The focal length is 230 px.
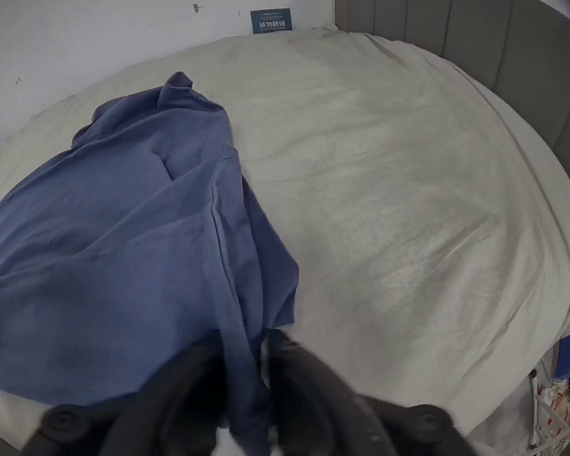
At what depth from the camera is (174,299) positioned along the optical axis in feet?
0.448

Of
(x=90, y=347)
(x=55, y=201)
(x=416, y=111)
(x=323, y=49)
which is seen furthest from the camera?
(x=323, y=49)

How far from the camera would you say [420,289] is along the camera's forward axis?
0.436 feet

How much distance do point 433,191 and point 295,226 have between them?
0.133 meters

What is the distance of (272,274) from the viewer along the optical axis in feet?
0.445

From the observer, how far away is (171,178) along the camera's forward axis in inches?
7.59

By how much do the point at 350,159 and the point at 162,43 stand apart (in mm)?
1045

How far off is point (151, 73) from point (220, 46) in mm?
247

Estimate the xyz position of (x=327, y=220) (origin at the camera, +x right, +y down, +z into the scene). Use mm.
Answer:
(31, -6, 164)

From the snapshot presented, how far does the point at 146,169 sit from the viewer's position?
0.199m

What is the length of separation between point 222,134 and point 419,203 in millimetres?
194

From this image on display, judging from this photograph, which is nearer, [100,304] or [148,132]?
[100,304]

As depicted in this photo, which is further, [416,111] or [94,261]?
[416,111]

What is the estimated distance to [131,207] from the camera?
0.179 metres

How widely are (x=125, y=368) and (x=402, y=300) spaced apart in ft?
0.610

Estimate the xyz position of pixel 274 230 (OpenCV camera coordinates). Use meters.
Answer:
(-0.007, 0.001, 0.159)

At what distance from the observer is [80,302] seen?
123 mm

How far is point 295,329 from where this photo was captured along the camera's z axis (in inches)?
4.87

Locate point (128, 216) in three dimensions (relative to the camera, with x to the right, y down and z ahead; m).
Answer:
(-0.136, -0.011, 0.166)

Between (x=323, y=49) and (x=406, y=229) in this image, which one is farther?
(x=323, y=49)

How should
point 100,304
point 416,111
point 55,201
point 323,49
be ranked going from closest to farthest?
point 100,304 → point 55,201 → point 416,111 → point 323,49

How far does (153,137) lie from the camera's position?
8.63 inches

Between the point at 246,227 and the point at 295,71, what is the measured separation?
324mm
